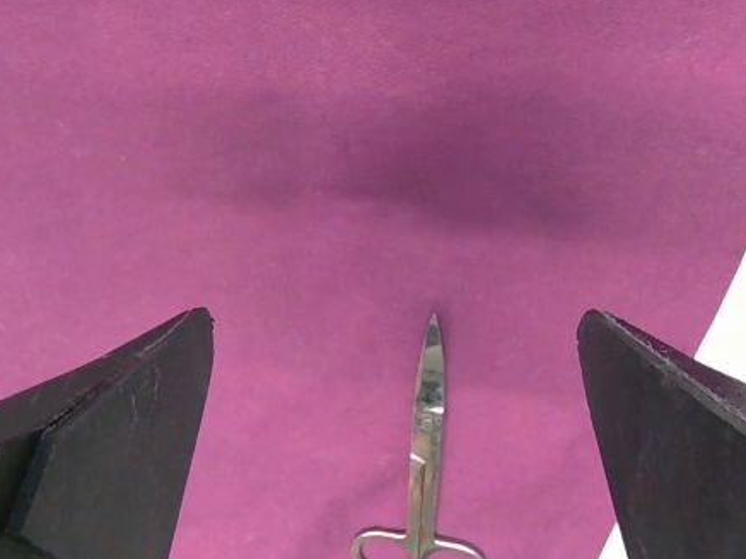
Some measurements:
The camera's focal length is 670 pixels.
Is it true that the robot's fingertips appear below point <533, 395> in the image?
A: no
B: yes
A: no
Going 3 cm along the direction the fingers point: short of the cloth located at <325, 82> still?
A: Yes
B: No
A: Yes
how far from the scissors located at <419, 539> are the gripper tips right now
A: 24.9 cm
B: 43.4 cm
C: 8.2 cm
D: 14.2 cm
D: 14.2 cm
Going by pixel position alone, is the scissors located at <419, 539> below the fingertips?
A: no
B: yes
B: yes
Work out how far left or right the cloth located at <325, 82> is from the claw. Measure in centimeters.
left by 1.9 cm
